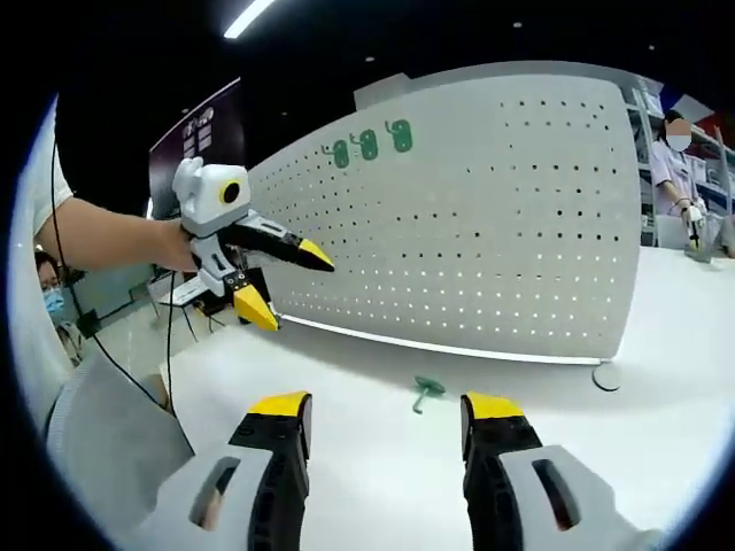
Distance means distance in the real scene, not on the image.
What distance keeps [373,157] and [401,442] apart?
35.2 cm

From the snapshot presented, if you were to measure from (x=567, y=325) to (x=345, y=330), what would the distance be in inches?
15.24

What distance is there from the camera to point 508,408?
3.11 inches

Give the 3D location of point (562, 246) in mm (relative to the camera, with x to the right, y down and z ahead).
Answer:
(207, -42, 220)

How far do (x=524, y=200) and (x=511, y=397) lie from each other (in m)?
0.23

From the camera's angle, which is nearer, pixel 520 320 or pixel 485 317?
pixel 520 320

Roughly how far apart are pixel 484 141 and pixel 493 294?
188 millimetres

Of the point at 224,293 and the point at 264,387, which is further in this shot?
the point at 264,387

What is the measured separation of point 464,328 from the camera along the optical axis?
1.076 feet

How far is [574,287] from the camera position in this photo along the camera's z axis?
0.23m

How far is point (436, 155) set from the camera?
0.852 ft

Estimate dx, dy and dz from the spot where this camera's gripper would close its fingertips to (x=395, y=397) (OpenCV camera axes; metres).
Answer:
(0.007, 0.092, 0.158)

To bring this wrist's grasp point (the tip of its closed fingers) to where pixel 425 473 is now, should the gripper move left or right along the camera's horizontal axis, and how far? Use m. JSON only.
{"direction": "right", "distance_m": 0.031}

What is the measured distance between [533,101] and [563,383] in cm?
34.1

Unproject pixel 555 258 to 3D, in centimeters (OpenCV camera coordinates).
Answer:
(20.3, -2.7, 23.0)

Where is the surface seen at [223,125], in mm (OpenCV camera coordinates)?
(-497, -495, 525)

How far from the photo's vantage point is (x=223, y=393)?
1.039ft

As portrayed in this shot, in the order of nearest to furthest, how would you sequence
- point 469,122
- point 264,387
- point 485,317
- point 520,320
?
point 469,122, point 520,320, point 485,317, point 264,387

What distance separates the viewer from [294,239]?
0.26 meters

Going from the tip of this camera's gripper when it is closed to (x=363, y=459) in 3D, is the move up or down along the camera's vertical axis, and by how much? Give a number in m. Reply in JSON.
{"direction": "down", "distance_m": 0.128}

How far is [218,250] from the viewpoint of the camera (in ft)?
0.67

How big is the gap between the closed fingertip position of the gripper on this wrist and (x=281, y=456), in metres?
0.09

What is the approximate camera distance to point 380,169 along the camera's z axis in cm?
30.4

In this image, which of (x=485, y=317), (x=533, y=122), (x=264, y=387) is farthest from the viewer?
(x=264, y=387)

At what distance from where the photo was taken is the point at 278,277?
52.5 centimetres

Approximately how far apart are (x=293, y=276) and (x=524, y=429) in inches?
19.42

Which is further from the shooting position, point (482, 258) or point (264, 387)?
point (264, 387)
